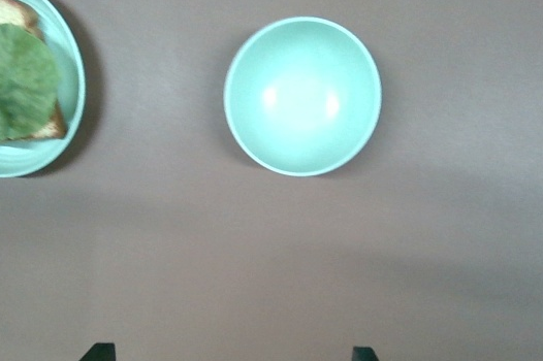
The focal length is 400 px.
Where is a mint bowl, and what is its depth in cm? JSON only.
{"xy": [302, 96], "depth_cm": 39.0}
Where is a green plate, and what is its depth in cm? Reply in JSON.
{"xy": [71, 109], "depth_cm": 41.2}
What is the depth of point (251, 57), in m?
0.35
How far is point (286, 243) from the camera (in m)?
0.43
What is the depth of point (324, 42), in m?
0.36
